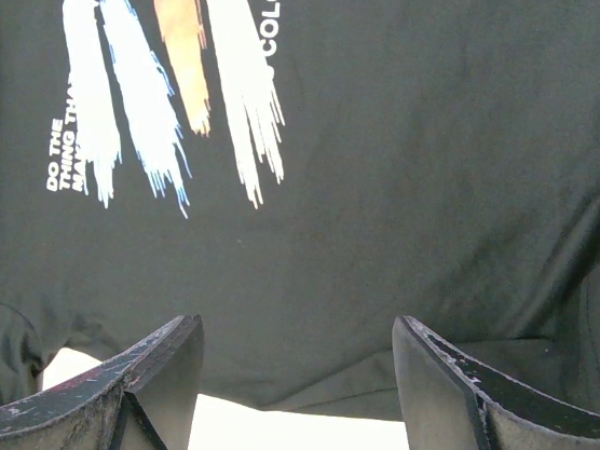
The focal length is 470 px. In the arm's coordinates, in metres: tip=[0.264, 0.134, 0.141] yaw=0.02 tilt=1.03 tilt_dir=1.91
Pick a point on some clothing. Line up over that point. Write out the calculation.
Clothing: at (301, 168)
Going straight down, the gripper lands at: (401, 314)
Offset right in the image ≈ -0.061 m
Offset up in the image ≈ 0.090 m
Image right, in the arm's axes = (cos(yaw), sin(yaw)) = (cos(0.02), sin(0.02)) = (1.000, 0.020)
Image up, in the arm's axes = (-sin(yaw), cos(yaw)) = (-0.020, 1.000)
Move = offset right · image right + offset up · image up = -0.061 · (1.000, 0.020) + 0.090 · (-0.020, 1.000) = (-0.063, 0.089) m
Target = tip + move = (0.264, 0.134) + (-0.063, 0.089) = (0.201, 0.223) m
Length of the move = √((-0.063)² + 0.089²) = 0.109 m
Lined up to begin with (within 0.02 m)? 0.109 ≥ 0.02, so no
